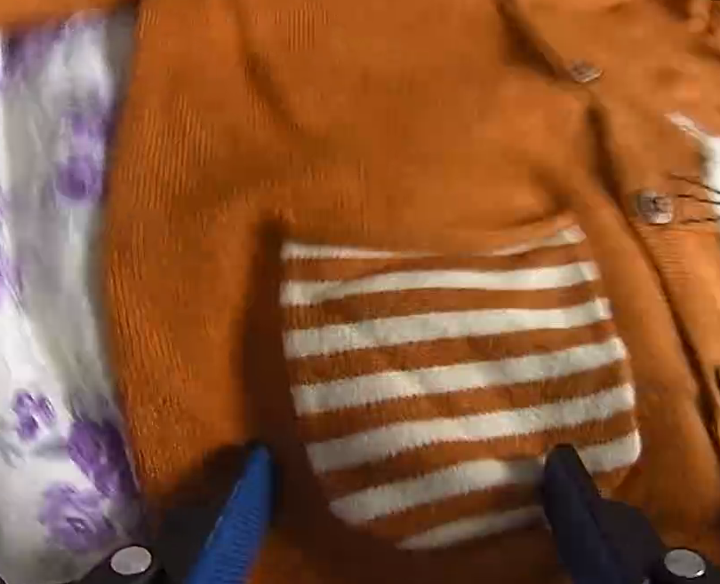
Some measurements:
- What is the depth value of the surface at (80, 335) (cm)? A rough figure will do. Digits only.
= 11
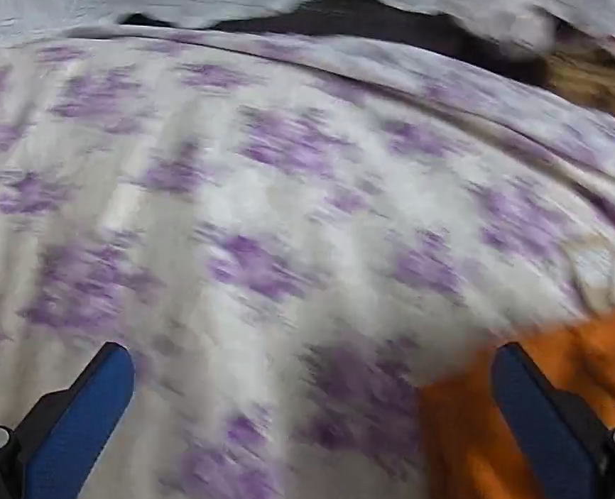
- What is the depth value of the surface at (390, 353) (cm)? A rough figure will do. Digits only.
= 21
